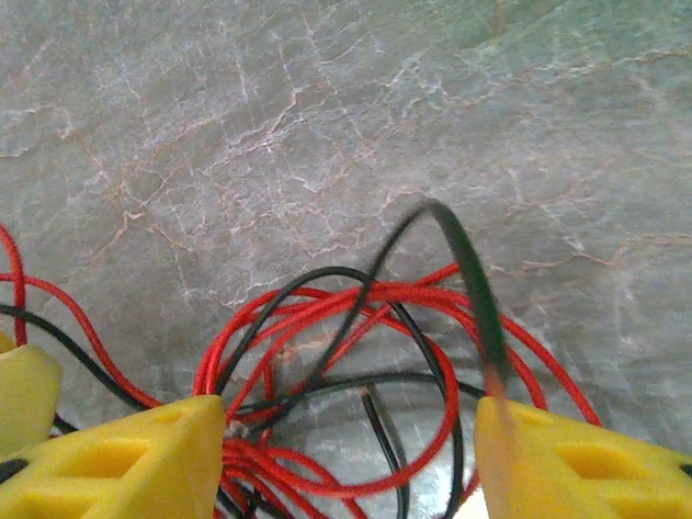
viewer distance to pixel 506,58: 5.5 inches
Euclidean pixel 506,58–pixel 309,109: 2.9 inches
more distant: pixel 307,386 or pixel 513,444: pixel 307,386
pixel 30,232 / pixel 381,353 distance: 8.5 inches
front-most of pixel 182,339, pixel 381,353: pixel 381,353
